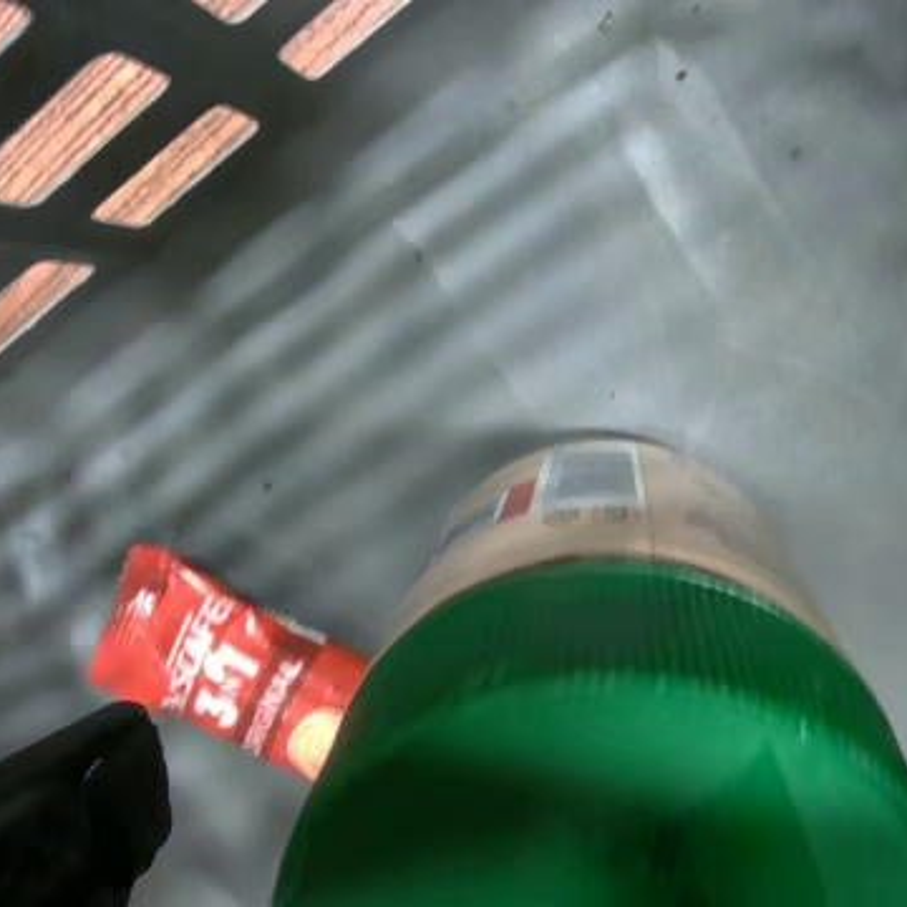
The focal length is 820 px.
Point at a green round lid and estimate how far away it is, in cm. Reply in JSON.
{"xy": [618, 744], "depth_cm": 6.8}
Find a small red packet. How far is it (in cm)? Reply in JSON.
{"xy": [210, 658], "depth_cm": 15.4}
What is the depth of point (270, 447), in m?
0.15
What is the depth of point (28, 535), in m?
0.16
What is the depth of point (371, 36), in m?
0.12
